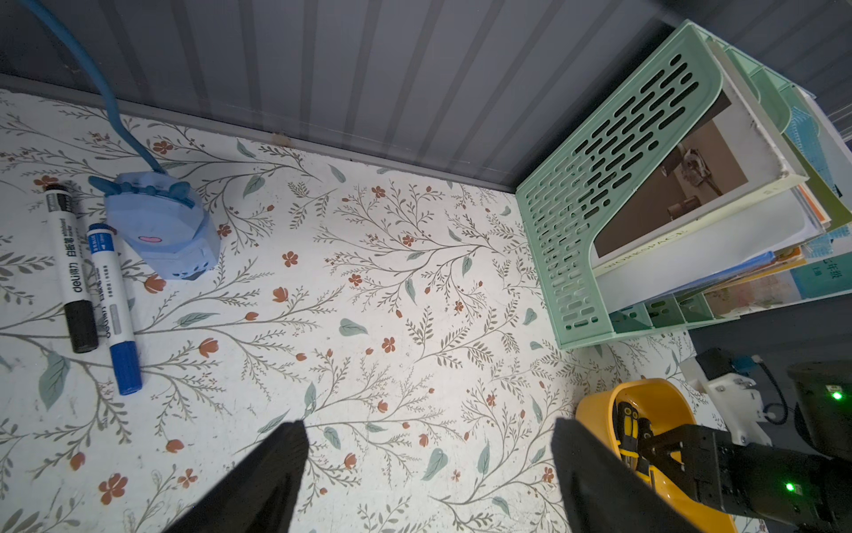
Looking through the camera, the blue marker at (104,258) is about 25 cm away.
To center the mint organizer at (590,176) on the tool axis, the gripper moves 21 cm to the right and 1 cm up.
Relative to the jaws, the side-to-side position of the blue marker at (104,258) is 27 cm to the left.
